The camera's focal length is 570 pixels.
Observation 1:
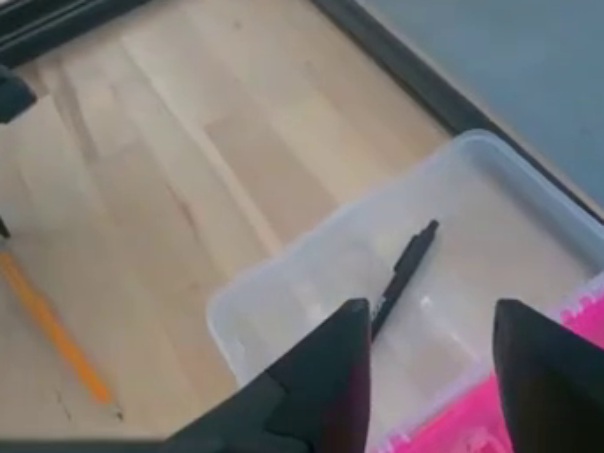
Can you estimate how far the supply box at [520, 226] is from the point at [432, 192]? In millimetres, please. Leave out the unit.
62

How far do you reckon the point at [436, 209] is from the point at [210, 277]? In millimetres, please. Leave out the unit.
158

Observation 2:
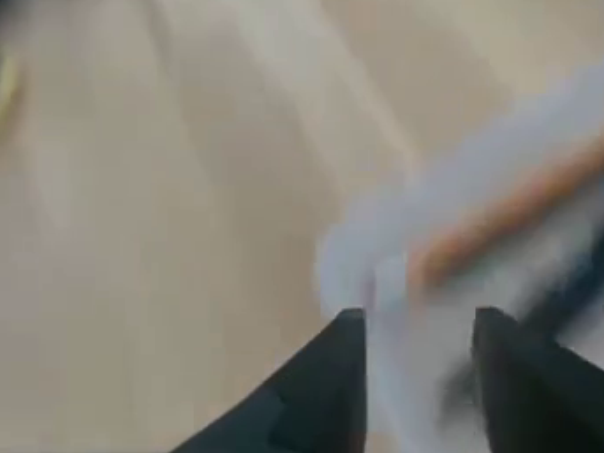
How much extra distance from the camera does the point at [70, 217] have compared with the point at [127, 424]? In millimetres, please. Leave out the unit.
66

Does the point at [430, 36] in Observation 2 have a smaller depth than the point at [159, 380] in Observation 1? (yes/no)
yes

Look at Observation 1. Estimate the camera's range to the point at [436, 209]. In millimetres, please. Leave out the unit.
377

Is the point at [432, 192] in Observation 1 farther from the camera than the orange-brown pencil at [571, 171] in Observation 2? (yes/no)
yes

